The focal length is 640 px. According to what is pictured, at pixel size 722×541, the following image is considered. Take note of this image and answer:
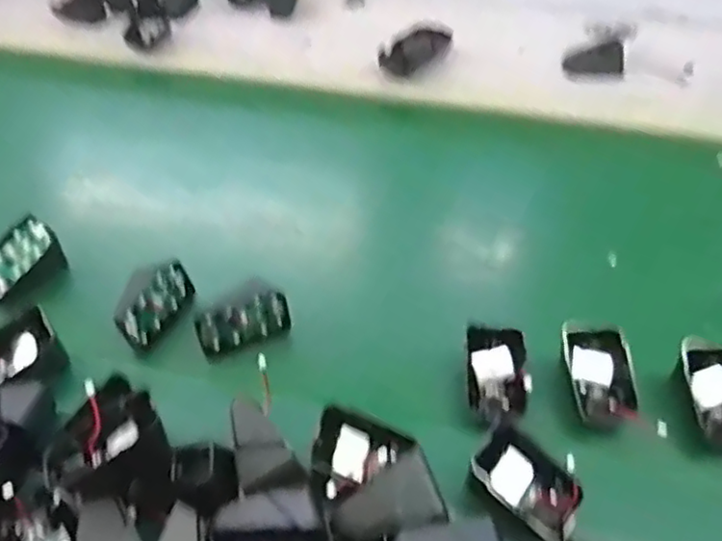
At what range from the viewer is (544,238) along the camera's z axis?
74.7 centimetres

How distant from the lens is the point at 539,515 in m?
0.389

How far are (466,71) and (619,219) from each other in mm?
247

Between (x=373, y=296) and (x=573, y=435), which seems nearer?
(x=573, y=435)

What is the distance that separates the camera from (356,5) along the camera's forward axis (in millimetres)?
899

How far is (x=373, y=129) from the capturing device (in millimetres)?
744

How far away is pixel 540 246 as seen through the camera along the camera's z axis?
750mm

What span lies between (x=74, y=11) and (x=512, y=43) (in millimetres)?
565

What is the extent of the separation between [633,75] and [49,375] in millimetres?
701

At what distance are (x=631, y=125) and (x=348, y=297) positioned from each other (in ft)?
1.297

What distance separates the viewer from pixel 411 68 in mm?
759

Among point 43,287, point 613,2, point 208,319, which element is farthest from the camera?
point 613,2

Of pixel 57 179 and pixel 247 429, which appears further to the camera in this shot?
pixel 57 179

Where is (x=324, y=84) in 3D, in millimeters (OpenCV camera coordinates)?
(-41, -214, 732)

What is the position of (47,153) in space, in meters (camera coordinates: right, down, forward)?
(-0.538, -0.201, 1.097)

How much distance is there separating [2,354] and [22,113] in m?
0.662

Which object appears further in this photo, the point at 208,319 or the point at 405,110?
the point at 405,110

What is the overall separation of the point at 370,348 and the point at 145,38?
1.683ft

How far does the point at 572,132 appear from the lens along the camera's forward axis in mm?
719

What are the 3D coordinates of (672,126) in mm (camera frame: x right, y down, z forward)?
(343, -159, 704)

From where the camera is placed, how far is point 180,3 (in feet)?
2.669

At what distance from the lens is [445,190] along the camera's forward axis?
0.759 meters

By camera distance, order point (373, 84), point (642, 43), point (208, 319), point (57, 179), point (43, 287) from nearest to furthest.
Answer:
point (208, 319) < point (43, 287) < point (373, 84) < point (642, 43) < point (57, 179)
